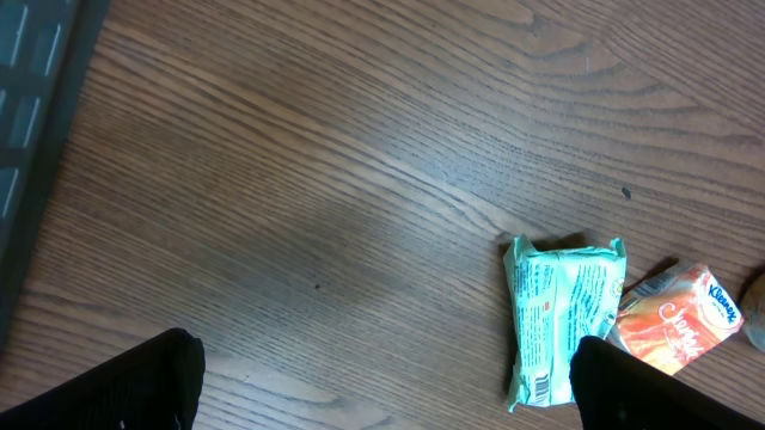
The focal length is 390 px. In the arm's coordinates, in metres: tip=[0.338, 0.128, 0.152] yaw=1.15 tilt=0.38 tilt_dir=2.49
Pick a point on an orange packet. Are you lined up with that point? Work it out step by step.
Orange packet: pixel (678, 317)
Spot straight below the gripper: (359, 246)
Offset right in the picture ≈ 0.205 m
Offset up in the picture ≈ -0.042 m
Picture right, in the arm's axes = (cos(yaw), sin(yaw)) = (cos(1.15), sin(1.15)) = (0.408, 0.913)
Picture up, in the arm's axes = (-sin(yaw), cos(yaw)) = (-0.913, 0.408)
Move = offset right * picture right + offset up * picture up = 0.205 * (0.408, 0.913) + (-0.042) * (-0.913, 0.408) = (0.122, 0.170) m
Target = tip + move = (0.338, 0.128) + (0.122, 0.170) = (0.460, 0.298) m
Length of the move = sqrt(0.122^2 + 0.170^2) = 0.209 m
Lined up (within 0.02 m)? 0.209 >= 0.02, so no
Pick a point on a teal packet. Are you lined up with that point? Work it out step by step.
Teal packet: pixel (567, 281)
Spot straight below the gripper: (359, 246)
Offset right in the picture ≈ 0.127 m
Offset up in the picture ≈ -0.017 m
Picture right, in the arm's axes = (cos(yaw), sin(yaw)) = (cos(1.15), sin(1.15)) = (0.408, 0.913)
Picture up, in the arm's axes = (-sin(yaw), cos(yaw)) = (-0.913, 0.408)
Move = offset right * picture right + offset up * picture up = 0.127 * (0.408, 0.913) + (-0.017) * (-0.913, 0.408) = (0.067, 0.109) m
Target = tip + move = (0.338, 0.128) + (0.067, 0.109) = (0.405, 0.237) m
Length of the move = sqrt(0.067^2 + 0.109^2) = 0.128 m
Lined up (within 0.02 m)? 0.128 >= 0.02, so no
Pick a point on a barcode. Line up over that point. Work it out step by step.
Barcode: pixel (543, 380)
Spot straight below the gripper: (359, 246)
Offset right in the picture ≈ 0.119 m
Offset up in the picture ≈ -0.085 m
Picture right, in the arm's axes = (cos(yaw), sin(yaw)) = (cos(1.15), sin(1.15)) = (0.408, 0.913)
Picture up, in the arm's axes = (-sin(yaw), cos(yaw)) = (-0.913, 0.408)
Move = offset right * picture right + offset up * picture up = 0.119 * (0.408, 0.913) + (-0.085) * (-0.913, 0.408) = (0.126, 0.074) m
Target = tip + move = (0.338, 0.128) + (0.126, 0.074) = (0.464, 0.202) m
Length of the move = sqrt(0.126^2 + 0.074^2) = 0.146 m
Lined up already (within 0.02 m)? 0.146 >= 0.02, so no
